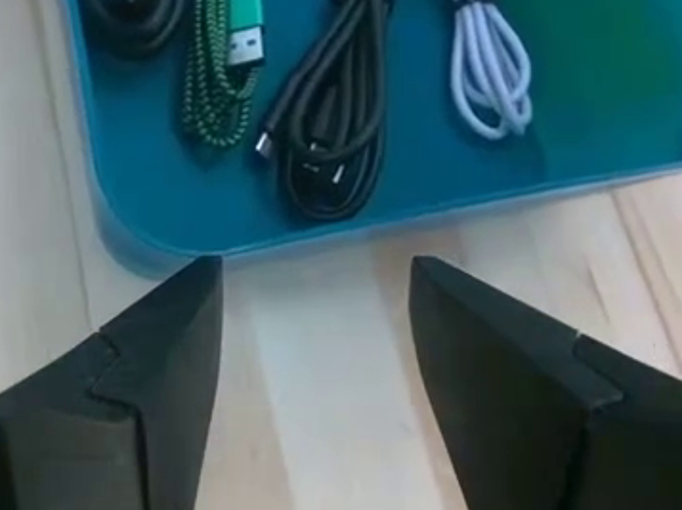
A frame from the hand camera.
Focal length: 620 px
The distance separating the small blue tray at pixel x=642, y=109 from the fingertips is 0.159 meters.
